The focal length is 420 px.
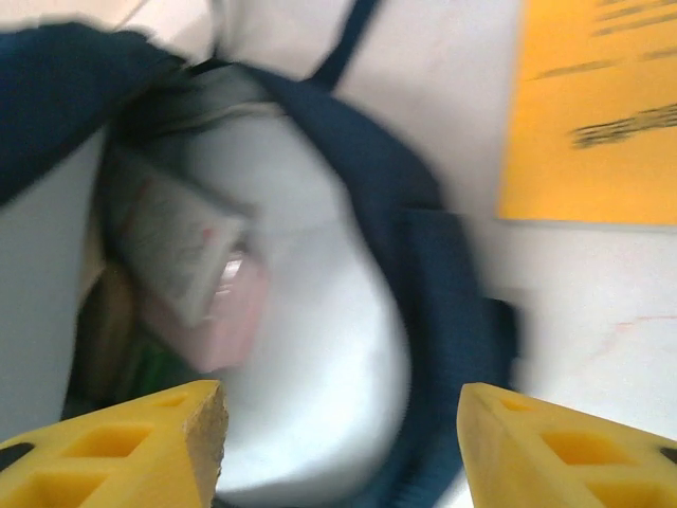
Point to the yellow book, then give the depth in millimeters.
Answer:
(592, 107), 190 millimeters

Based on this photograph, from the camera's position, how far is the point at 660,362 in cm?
17.6

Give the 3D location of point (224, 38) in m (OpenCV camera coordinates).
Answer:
(-0.111, -0.214, 0.411)

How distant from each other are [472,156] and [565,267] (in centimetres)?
8.0

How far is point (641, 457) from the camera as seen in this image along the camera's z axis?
0.061m

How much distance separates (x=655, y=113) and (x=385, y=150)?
0.382 feet

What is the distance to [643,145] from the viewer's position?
0.176 meters

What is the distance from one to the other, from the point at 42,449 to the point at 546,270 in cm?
21.0

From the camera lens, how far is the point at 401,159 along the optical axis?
213mm

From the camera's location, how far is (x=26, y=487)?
56 mm

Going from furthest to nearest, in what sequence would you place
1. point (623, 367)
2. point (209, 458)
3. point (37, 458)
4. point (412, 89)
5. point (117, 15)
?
point (117, 15) > point (412, 89) > point (623, 367) > point (209, 458) > point (37, 458)

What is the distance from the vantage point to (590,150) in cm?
18.9

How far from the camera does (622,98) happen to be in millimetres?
183

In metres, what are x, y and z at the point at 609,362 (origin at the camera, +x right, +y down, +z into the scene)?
(0.124, 0.049, 0.187)

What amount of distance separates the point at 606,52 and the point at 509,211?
8.2 centimetres

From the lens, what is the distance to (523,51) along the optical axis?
21.4 centimetres

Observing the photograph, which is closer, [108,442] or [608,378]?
[108,442]

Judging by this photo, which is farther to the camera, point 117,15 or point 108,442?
point 117,15
